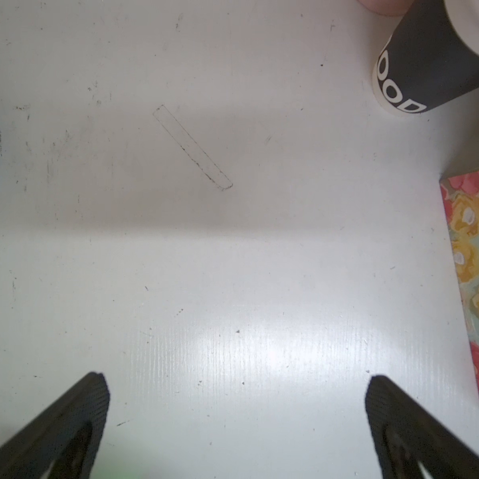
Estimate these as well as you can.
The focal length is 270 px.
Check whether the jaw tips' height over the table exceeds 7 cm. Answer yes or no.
yes
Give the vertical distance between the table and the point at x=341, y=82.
Its height is 0.0 cm.
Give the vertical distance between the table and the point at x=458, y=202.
It's 1.7 cm up.
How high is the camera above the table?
The camera is at 23.9 cm.
